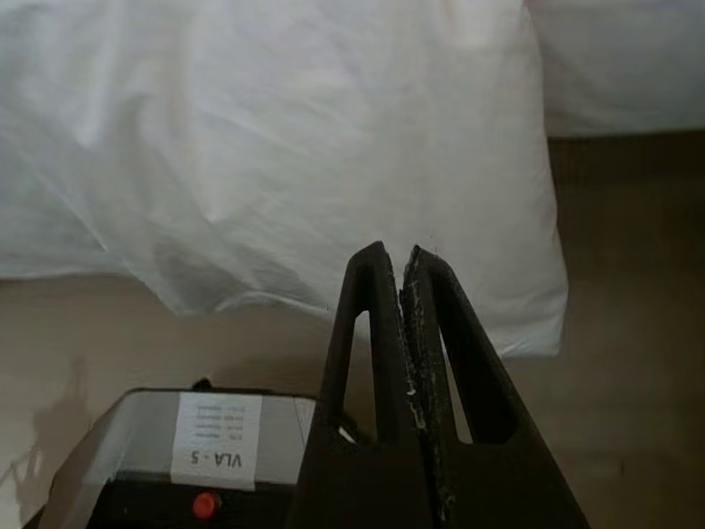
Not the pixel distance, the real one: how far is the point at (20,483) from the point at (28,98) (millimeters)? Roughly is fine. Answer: 841 millimetres
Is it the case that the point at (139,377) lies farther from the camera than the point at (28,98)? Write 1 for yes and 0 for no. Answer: 1
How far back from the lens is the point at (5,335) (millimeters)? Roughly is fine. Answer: 1052 millimetres
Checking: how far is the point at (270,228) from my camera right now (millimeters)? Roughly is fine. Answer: 442 millimetres
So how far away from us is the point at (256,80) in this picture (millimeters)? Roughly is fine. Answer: 380 millimetres
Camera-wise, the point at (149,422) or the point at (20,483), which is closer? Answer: the point at (149,422)
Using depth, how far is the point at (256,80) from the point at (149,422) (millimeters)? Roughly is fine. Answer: 466 millimetres
